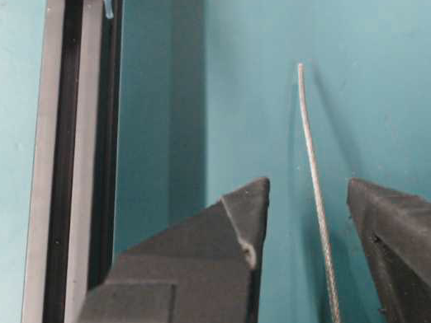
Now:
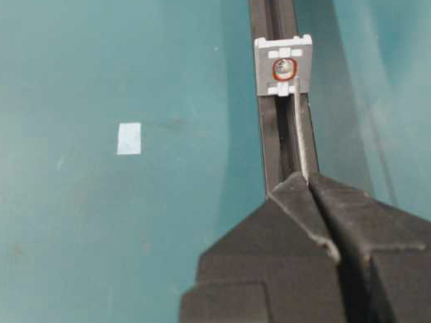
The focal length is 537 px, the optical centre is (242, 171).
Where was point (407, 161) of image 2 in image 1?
[249, 56]
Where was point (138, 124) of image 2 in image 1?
out of view
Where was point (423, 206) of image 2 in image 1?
[256, 111]
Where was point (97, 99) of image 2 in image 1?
out of view
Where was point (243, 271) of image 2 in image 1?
on the gripper
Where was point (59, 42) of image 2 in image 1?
out of view
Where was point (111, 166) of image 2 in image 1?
out of view
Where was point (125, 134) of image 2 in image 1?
out of view
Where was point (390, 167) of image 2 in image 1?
[228, 63]
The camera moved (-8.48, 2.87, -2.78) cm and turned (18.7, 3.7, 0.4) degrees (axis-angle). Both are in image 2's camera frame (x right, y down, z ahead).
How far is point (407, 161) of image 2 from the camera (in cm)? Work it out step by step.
Match in image 1: (249, 56)
Lens distortion: small
Without the rotation = (249, 56) rotated by (-18.7, -3.7, -0.4) degrees = (214, 233)
Parallax in x = 214 − 407 = -193 px
Pixels from centre = 214 − 242 = -28 px
Depth = (focal length × move right − pixels from centre × move ahead) / parallax = (537 × (-8.48) − (-28) × (-2.78)) / (-193) = (-4553.76 − 77.84) / (-193) = -4631.6 / (-193) = 24.0 cm
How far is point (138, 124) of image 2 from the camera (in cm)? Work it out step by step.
Match in image 1: out of view, so can't triangulate
Estimated depth ≈ 25.6 cm
